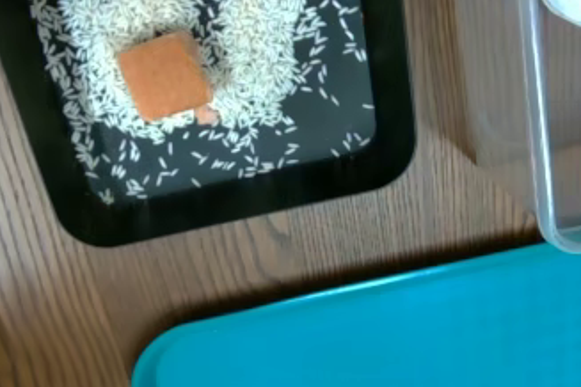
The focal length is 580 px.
Input: One statement says the orange cube @ column 162, row 70 is right of the image centre; another says it is left. Which should be rejected, the first or the second?
A) the second B) the first
Output: B
Input: Measuring x from the photo's centre, increasing to the left, is the orange cube @ column 162, row 70's horizontal error negative or positive?
A) negative B) positive
Output: B
